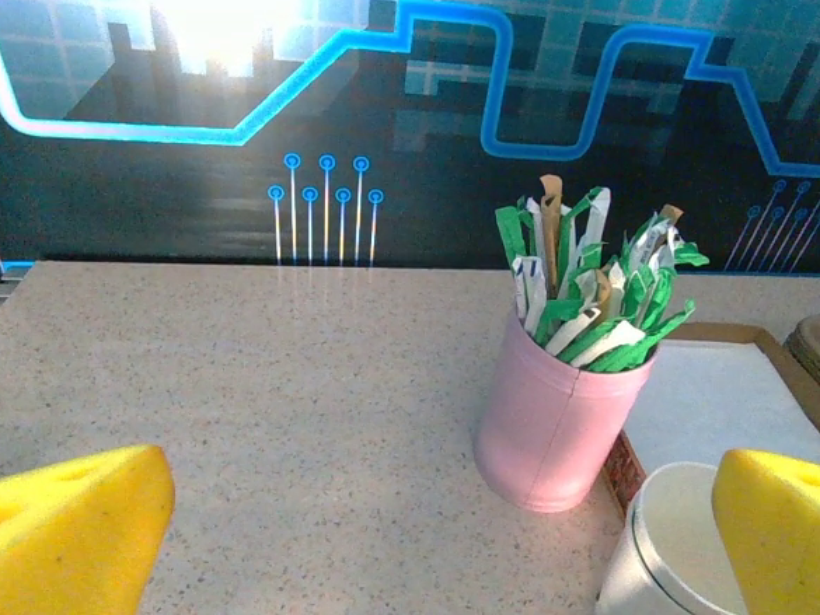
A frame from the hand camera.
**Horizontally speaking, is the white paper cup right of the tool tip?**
Yes

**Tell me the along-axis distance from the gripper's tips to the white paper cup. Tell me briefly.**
10.7 centimeters in the pointing direction.

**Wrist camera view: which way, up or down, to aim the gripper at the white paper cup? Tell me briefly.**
Shift down.

